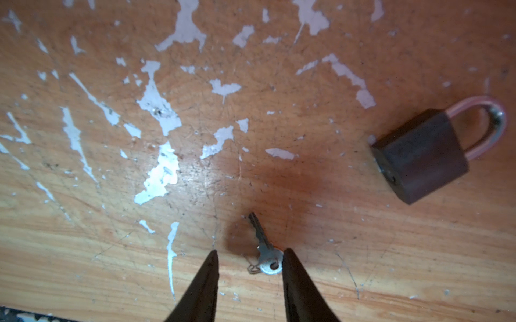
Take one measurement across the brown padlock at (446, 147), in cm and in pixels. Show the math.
Actual size: about 3.2 cm
Opposite edges: (427, 109), (460, 176)
Apparent size = sqrt((460 - 427)^2 + (176 - 109)^2) = 75 px
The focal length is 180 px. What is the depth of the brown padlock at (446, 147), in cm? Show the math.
Distance from the camera = focal length * actual size / apparent size = 180 * 3.2 / 75 = 7.7 cm
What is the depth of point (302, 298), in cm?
6.3
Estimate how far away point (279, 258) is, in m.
0.10
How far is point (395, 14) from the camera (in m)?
0.08
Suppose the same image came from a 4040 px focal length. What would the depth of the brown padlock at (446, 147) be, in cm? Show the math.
Distance from the camera = focal length * actual size / apparent size = 4040 * 3.2 / 75 = 172.4 cm
